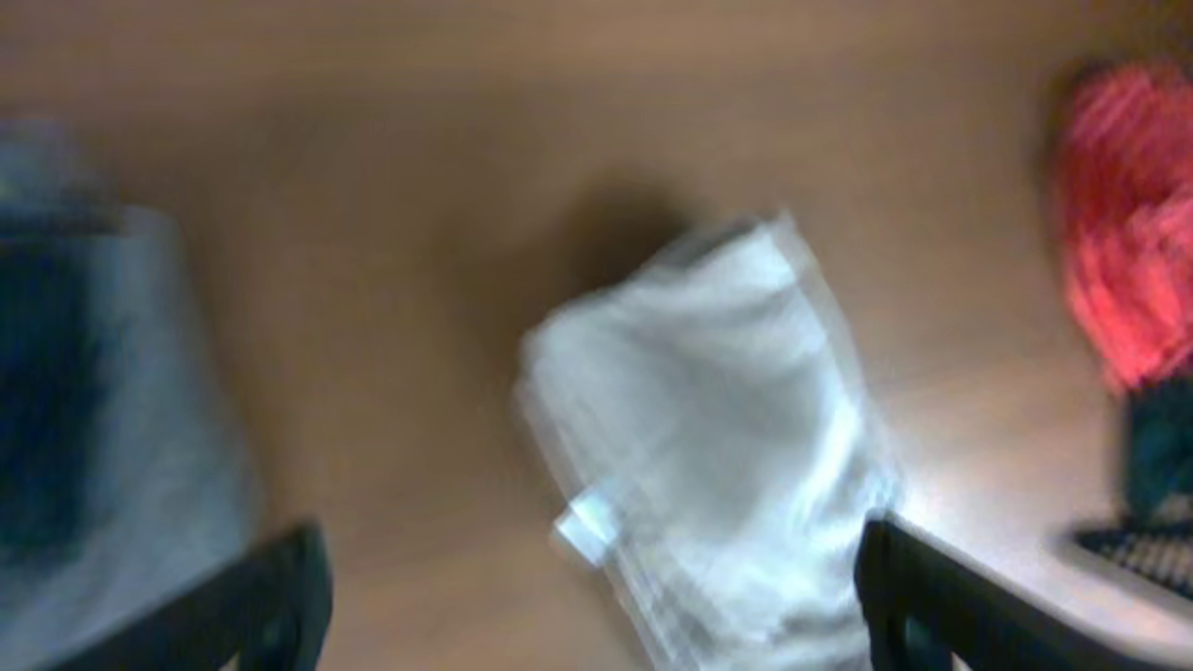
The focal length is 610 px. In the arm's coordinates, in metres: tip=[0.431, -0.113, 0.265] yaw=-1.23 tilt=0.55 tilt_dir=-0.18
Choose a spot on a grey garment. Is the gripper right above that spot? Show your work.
Grey garment: at (172, 502)
Going straight down, the gripper lands at: (460, 399)
Gap right in the picture ≈ -0.130 m
Gap up in the picture ≈ -0.039 m
Picture right, in the arm's axes = (cos(yaw), sin(yaw)) = (cos(-1.23), sin(-1.23)) = (0.334, -0.942)
Picture up, in the arm's axes = (-sin(yaw), cos(yaw)) = (0.942, 0.334)
Move = gap right × picture right + gap up × picture up = -0.130 × (0.334, -0.942) + (-0.039) × (0.942, 0.334) = (-0.080, 0.109) m
Goal = tip + move = (0.431, -0.113) + (-0.080, 0.109) = (0.351, -0.004) m
Distance to move = √((-0.080)² + 0.109²) = 0.135 m
Lined up (within 0.02 m)? 0.135 ≥ 0.02, so no
